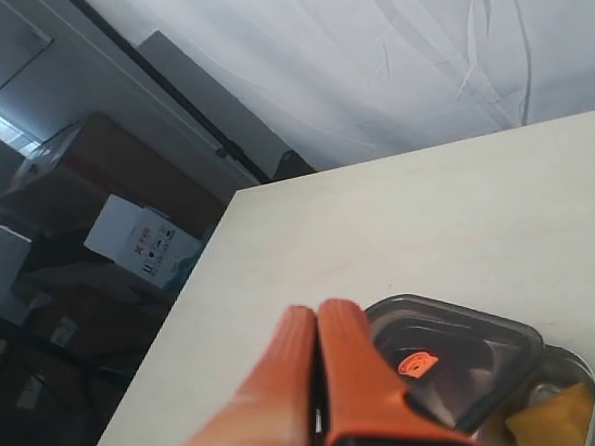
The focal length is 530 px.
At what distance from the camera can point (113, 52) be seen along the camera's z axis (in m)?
1.66

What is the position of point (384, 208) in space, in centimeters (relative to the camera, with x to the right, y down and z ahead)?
(12.9, -2.1, 78.3)

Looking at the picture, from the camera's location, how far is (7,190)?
2.06 meters

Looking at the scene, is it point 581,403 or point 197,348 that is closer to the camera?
point 581,403

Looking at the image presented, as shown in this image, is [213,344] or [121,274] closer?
[213,344]

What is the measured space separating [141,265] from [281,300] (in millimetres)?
1024

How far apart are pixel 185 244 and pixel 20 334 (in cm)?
54.2

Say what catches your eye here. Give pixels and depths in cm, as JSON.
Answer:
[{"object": "brown cardboard box", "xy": [110, 163], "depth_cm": 189.3}, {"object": "grey panel", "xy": [202, 87], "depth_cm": 105.0}, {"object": "slanting black bar", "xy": [162, 79], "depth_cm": 104.2}, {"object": "white box", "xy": [142, 242], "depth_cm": 173.1}]

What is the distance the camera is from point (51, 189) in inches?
74.03

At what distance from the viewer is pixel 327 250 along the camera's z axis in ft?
2.68

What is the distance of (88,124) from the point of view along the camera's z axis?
1.87 metres

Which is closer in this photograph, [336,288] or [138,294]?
[336,288]

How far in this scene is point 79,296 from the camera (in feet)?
6.39

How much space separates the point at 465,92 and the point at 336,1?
9.25 inches

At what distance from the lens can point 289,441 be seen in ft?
0.23

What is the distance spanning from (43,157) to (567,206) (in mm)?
1872

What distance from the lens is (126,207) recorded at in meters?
1.69

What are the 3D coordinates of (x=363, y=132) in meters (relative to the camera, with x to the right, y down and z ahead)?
(0.121, -0.166, 0.973)
